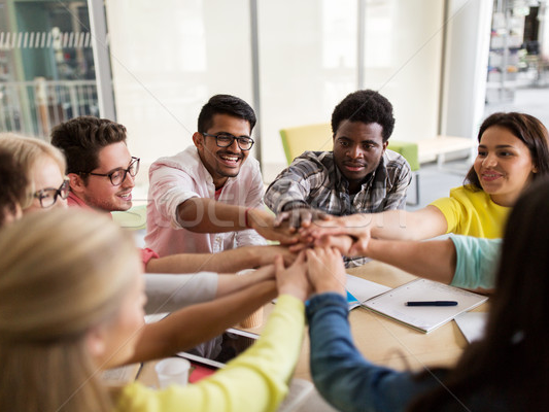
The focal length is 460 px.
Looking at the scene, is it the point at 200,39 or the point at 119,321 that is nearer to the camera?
the point at 119,321

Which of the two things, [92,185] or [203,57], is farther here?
[203,57]

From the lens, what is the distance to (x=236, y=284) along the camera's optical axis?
1.13m

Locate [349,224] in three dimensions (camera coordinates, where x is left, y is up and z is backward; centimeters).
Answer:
(-25, -6, -153)

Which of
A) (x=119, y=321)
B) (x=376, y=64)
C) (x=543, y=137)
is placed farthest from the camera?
(x=376, y=64)

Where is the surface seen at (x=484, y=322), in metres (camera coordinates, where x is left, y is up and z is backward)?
(-0.32, -0.18, -0.71)

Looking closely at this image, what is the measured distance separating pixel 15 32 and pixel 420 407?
15.1ft

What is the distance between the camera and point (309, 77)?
4914 millimetres

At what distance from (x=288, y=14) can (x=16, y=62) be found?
2.60 metres

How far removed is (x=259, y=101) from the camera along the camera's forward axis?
15.4ft

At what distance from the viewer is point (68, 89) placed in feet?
14.1

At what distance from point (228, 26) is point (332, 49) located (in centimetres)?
119

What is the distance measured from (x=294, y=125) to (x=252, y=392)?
14.4 ft

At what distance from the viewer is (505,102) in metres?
5.87

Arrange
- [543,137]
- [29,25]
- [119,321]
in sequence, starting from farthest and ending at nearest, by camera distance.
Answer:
[29,25] → [543,137] → [119,321]

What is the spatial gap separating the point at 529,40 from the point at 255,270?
5.60m

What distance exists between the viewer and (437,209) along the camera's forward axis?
5.69 feet

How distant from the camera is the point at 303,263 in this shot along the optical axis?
1101 mm

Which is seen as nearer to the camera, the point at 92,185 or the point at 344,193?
the point at 92,185

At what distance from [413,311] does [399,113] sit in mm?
4659

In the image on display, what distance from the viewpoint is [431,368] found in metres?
0.75

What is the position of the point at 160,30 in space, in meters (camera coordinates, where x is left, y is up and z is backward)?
(1.06, 1.63, -4.29)

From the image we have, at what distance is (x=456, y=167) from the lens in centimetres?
579
